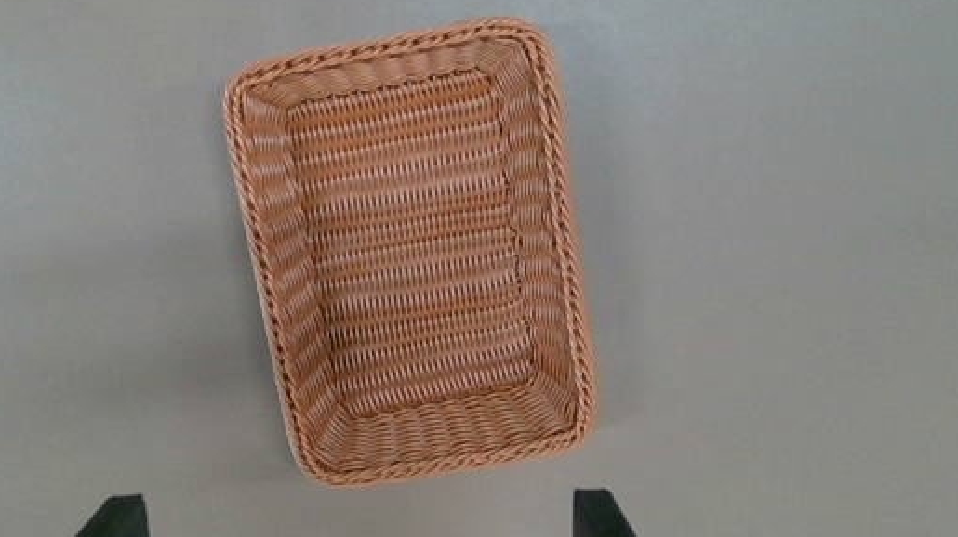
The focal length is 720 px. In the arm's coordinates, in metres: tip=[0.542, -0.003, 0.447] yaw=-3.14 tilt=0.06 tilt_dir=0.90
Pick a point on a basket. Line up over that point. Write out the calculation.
Basket: pixel (406, 249)
Spot straight below the gripper: (412, 226)
Offset right in the picture: about -0.006 m
Offset up in the picture: about -0.020 m
Picture right, in the arm's axes = (cos(yaw), sin(yaw)) = (cos(-3.14), sin(-3.14)) = (-1.000, -0.002)
Picture up, in the arm's axes = (-sin(yaw), cos(yaw)) = (0.002, -1.000)
Move = offset right * picture right + offset up * picture up = -0.006 * (-1.000, -0.002) + (-0.020) * (0.002, -1.000) = (0.006, 0.020) m
New position = tip + move = (0.542, -0.003) + (0.006, 0.020) = (0.548, 0.017) m
Distance to move = sqrt(0.006^2 + 0.020^2) = 0.021 m
Lined up before moving (within 0.02 m)? 0.021 >= 0.02, so no
